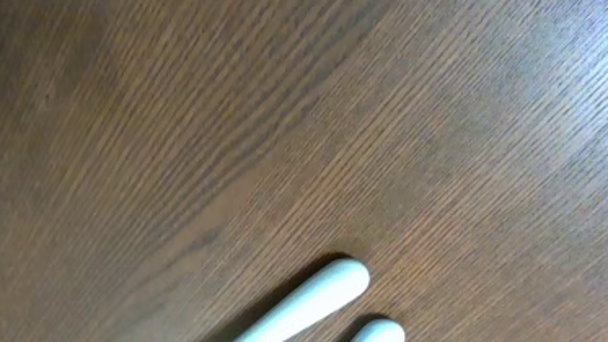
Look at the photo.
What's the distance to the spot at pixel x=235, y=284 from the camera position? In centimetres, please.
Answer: 25.4cm.
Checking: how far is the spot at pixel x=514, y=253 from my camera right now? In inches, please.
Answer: 9.9in.
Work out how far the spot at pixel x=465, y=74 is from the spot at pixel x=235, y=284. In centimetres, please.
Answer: 13.9cm.
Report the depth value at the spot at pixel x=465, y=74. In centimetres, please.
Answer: 21.6cm.
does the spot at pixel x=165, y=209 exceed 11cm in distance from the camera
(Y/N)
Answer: Y.
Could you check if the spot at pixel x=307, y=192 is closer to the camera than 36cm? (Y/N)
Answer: Y.
